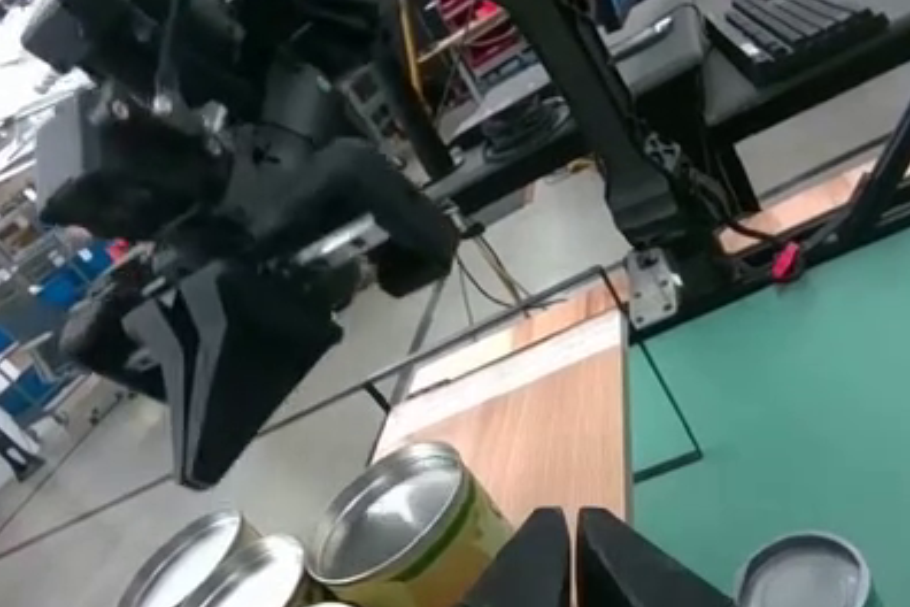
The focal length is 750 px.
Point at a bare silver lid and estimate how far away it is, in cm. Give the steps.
Position in the image: (391, 513)
Opposite edges: (309, 566), (460, 465)
Apparent size = sqrt((460 - 309)^2 + (566 - 465)^2) = 182 px
Real size: about 6.6 cm
Depth = focal length * real size / apparent size = 750 * 6.6 / 182 = 27.2 cm
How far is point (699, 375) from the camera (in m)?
0.660
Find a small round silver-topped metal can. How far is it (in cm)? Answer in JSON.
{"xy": [191, 552], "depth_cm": 33.9}
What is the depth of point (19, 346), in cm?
529.9
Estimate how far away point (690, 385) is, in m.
0.658
